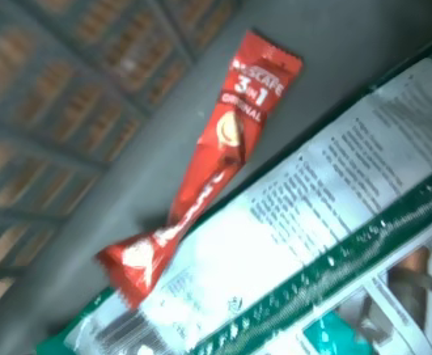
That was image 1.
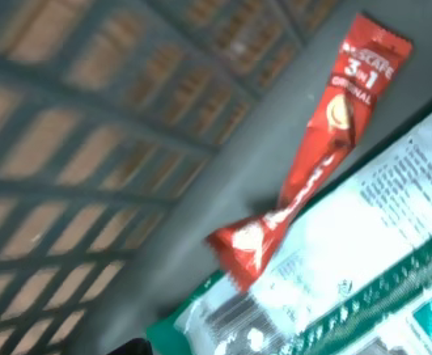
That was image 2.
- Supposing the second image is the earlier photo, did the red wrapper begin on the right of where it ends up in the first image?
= yes
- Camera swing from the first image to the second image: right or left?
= left
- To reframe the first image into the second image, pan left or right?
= left
